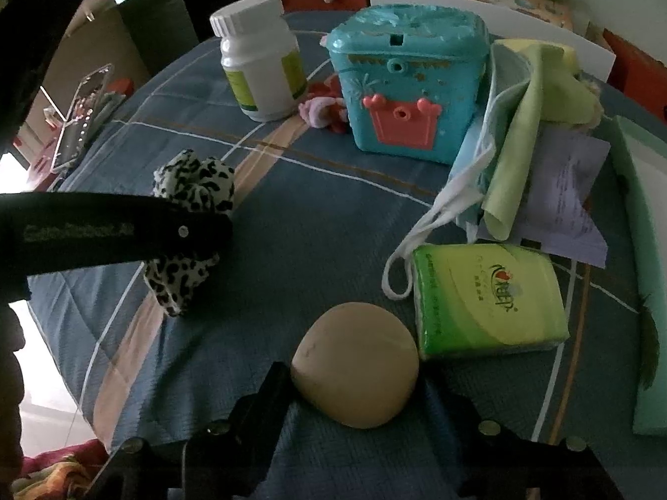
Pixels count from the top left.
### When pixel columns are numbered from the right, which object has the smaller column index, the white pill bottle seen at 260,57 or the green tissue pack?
the green tissue pack

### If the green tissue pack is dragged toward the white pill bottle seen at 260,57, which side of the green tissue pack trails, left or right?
right

